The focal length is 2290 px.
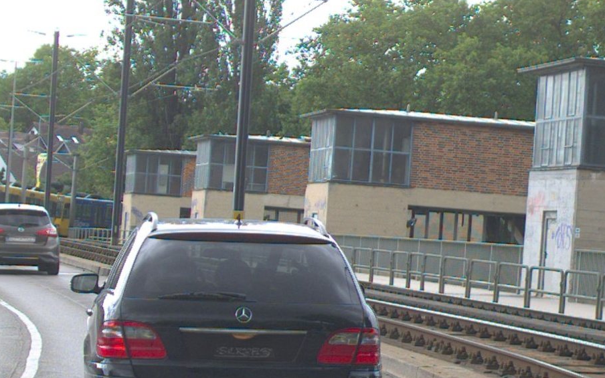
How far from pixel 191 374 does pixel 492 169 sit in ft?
222

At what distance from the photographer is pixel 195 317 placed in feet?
40.9

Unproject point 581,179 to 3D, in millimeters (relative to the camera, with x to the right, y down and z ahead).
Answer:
(6474, -217, 53211)

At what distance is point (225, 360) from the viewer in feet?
41.2

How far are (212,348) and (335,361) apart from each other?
77 cm

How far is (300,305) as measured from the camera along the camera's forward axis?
490 inches

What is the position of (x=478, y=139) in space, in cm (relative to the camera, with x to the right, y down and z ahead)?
(610, -171, 7955)

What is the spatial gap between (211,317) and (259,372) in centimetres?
41

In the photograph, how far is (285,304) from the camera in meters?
12.5

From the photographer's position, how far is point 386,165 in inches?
3119

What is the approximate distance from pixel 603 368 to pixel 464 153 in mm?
57175

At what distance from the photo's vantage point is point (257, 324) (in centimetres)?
1251

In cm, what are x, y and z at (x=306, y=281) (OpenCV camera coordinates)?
(2, 52, 1293)

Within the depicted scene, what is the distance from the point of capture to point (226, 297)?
12.6 m

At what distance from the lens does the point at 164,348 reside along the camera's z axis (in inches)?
489

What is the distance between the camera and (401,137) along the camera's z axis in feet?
260

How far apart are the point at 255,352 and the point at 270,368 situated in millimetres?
127
